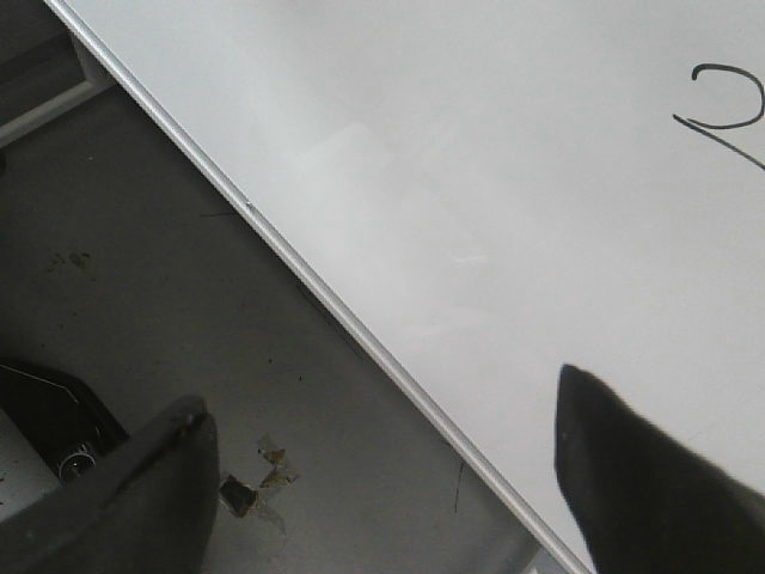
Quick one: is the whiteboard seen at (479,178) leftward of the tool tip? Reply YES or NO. NO
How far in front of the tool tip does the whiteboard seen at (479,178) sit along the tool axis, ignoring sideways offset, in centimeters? 29.7
